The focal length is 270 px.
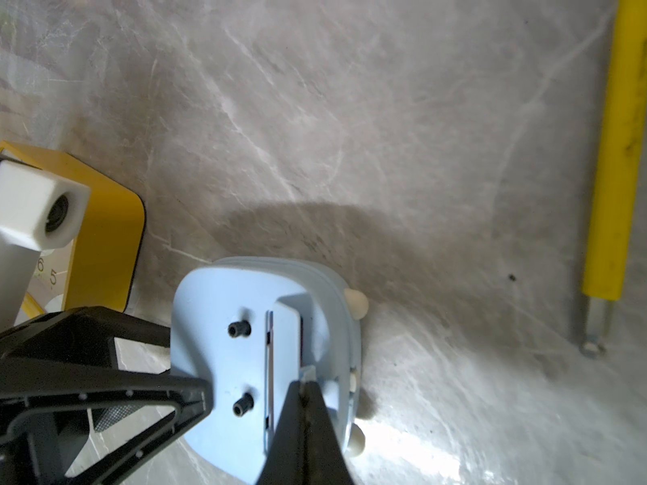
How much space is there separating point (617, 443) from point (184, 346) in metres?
0.17

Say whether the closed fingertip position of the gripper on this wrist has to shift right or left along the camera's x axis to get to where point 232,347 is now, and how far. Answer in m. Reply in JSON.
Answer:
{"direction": "left", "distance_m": 0.033}

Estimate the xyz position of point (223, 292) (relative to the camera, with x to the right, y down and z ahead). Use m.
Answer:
(-0.045, 0.021, 0.119)

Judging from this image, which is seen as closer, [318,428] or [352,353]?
[318,428]

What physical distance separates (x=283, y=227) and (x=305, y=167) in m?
0.03

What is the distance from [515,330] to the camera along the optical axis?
0.12 m

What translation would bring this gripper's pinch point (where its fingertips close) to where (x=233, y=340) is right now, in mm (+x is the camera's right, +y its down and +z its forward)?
(-33, -10, 23)

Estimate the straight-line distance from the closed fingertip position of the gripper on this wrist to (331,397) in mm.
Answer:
15

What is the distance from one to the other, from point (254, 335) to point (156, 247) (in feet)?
0.42

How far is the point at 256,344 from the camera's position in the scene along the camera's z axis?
113 mm

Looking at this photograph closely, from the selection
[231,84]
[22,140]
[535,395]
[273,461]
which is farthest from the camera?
[22,140]

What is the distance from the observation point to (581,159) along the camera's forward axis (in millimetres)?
107

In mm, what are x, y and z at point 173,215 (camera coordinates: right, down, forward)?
(-107, -18, 185)

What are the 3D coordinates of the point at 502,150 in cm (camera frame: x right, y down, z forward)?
(7.1, -3.4, 11.5)

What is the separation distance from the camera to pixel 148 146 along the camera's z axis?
0.19m

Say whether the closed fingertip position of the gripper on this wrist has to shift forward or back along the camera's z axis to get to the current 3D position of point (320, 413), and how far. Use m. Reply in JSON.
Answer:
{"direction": "back", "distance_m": 0.017}

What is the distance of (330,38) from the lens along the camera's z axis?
0.14 metres

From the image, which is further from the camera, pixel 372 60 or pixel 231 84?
pixel 231 84

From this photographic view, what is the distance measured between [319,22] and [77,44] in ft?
0.79

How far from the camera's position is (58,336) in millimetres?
128

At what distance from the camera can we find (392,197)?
13.1cm

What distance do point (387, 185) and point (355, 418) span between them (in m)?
0.11

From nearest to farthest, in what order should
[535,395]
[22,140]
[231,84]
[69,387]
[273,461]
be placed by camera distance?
[273,461] < [69,387] < [535,395] < [231,84] < [22,140]

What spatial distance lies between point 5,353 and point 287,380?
0.11 m

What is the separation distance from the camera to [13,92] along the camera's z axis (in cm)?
27.6

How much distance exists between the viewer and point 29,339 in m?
0.11
